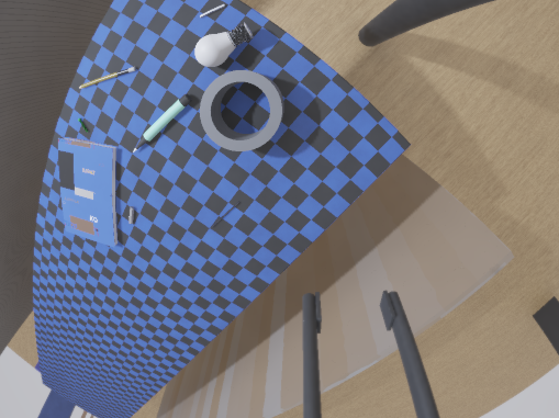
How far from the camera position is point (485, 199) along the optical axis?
3.876 feet

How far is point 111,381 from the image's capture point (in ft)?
2.535

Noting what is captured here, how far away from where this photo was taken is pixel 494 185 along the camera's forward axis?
1146mm

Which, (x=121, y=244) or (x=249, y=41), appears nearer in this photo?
(x=249, y=41)

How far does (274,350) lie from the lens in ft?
2.418

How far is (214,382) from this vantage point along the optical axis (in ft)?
3.050

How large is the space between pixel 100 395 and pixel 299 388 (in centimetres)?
97.5

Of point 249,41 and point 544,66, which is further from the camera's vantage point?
point 544,66

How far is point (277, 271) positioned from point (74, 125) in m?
0.460

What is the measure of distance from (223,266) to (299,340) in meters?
0.324

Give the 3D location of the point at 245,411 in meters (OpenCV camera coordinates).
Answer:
(-0.106, 0.556, 0.636)

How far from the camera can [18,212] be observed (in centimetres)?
76.9

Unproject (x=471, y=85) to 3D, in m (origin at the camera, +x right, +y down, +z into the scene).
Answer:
(0.824, -0.576, 0.964)

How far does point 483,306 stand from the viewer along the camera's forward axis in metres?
1.494

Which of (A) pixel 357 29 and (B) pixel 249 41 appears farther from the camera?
(A) pixel 357 29

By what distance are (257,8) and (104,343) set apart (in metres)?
1.278

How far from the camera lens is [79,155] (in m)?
0.407
